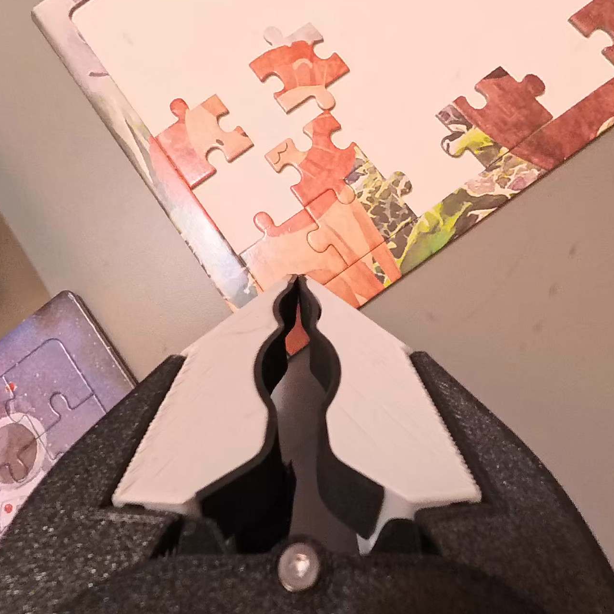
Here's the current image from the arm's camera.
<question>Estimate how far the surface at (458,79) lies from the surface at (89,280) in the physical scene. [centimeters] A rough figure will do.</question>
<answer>18 cm</answer>
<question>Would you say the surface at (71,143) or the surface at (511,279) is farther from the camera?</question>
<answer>the surface at (71,143)</answer>
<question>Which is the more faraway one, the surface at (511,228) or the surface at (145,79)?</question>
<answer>That's the surface at (145,79).</answer>
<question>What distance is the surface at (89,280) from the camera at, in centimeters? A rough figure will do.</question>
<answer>Around 17 cm.</answer>
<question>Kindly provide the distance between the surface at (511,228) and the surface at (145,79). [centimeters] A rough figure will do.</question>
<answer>Roughly 18 cm.</answer>
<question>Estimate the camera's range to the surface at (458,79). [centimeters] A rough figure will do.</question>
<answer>Looks like 17 cm.</answer>
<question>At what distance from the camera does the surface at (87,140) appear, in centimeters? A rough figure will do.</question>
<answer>It's roughly 18 cm from the lens.</answer>
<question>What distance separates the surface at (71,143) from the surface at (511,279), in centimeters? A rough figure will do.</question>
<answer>About 20 cm apart.</answer>
